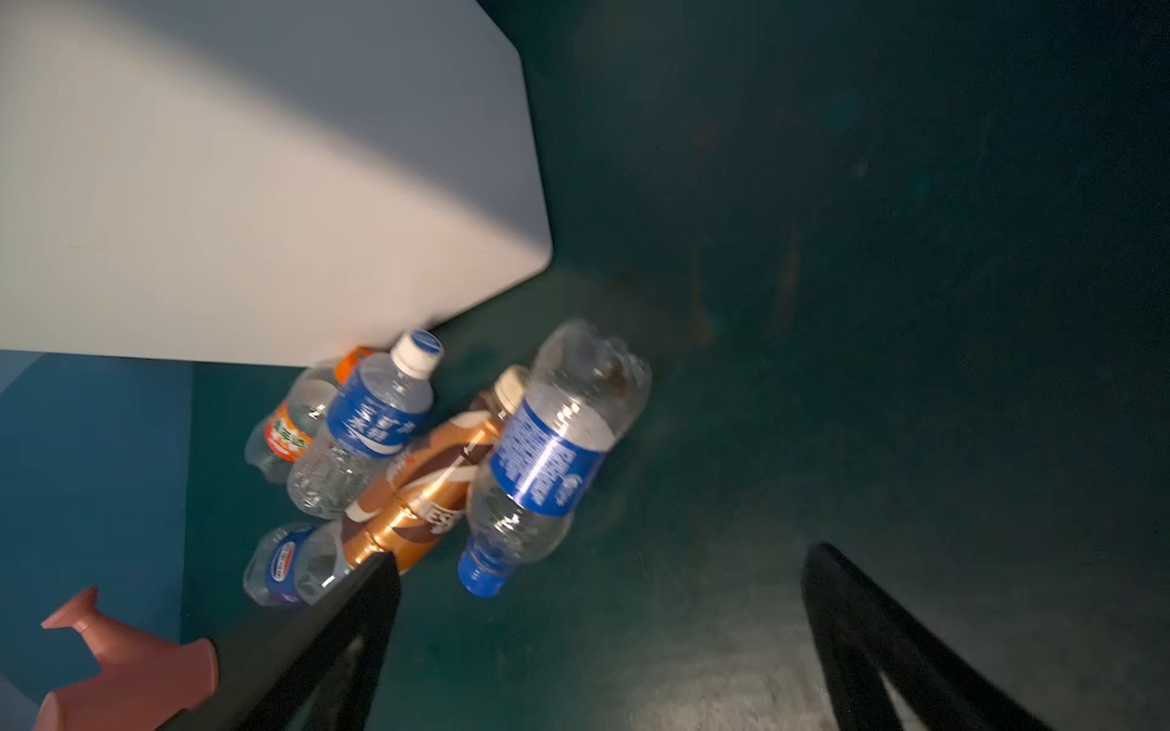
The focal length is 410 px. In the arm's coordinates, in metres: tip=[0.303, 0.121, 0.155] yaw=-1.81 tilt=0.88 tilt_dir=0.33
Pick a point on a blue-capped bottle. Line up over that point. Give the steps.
Blue-capped bottle: at (544, 462)
Spot straight below the gripper: (732, 502)
Gap right in the image: about -0.078 m
Gap up in the image: about 0.019 m
Image right, in the arm's axes = (cos(yaw), sin(yaw)) = (cos(-1.81), sin(-1.81)) = (-0.237, -0.972)
Image up, in the arm's axes = (-sin(yaw), cos(yaw)) = (0.972, -0.237)
Move = gap right * image right + gap up * image up = -0.078 * (-0.237, -0.972) + 0.019 * (0.972, -0.237) = (0.037, 0.071) m
New position = tip + move = (0.303, 0.121) + (0.037, 0.071) = (0.340, 0.192) m
Length of the move = sqrt(0.037^2 + 0.071^2) = 0.080 m
Already lined up (within 0.02 m)? 0.080 >= 0.02, so no
